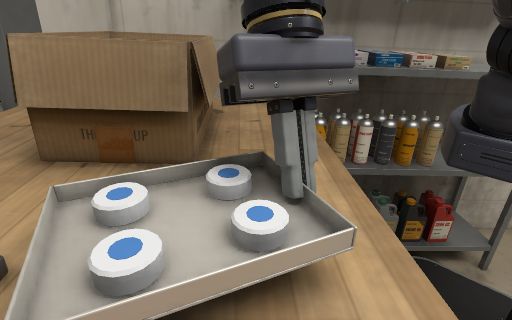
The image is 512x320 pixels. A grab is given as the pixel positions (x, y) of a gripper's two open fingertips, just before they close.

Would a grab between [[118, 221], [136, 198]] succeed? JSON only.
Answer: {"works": false, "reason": "too_narrow"}

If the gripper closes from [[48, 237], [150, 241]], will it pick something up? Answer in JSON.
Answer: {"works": false, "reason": "misses"}

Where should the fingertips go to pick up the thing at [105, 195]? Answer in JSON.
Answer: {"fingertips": [[78, 219], [163, 199]]}

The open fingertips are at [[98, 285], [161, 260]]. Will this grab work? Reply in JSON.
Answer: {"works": false, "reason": "too_narrow"}

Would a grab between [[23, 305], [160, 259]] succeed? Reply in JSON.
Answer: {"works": false, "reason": "finger_hits_object"}

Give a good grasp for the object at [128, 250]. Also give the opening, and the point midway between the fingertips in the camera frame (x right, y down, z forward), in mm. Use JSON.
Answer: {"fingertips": [[70, 286], [180, 250]], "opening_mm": 64, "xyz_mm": [-78, 66, 185]}

